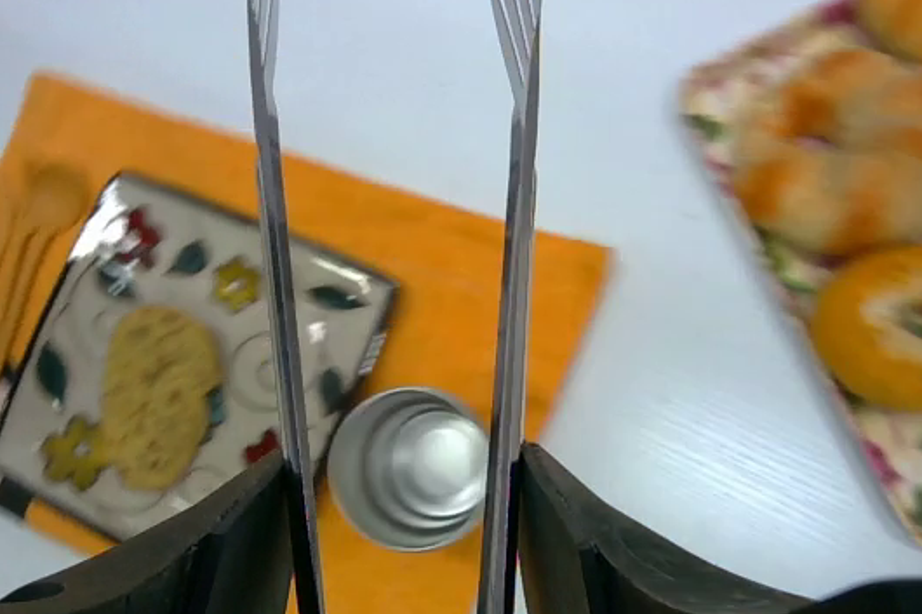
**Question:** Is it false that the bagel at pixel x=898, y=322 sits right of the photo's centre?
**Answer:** No

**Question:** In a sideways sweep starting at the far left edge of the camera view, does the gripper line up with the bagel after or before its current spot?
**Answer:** After

